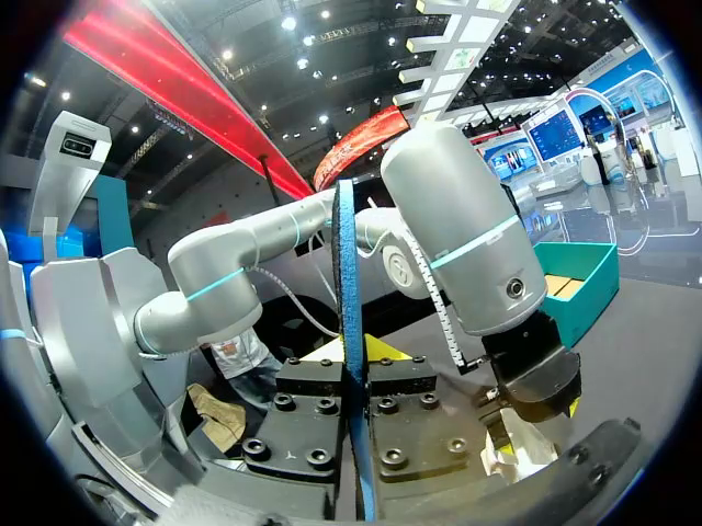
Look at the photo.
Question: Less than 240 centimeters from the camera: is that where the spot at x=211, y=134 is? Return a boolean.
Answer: False

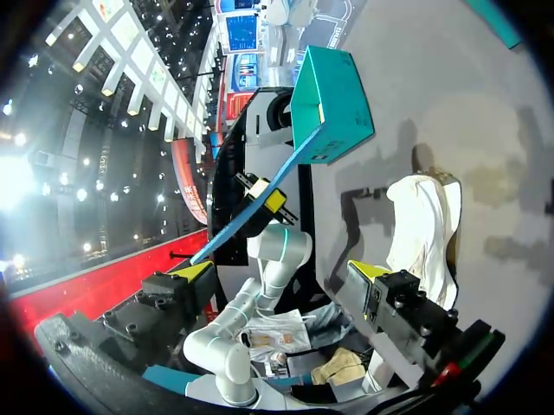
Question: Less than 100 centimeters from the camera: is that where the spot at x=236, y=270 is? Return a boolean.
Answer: False

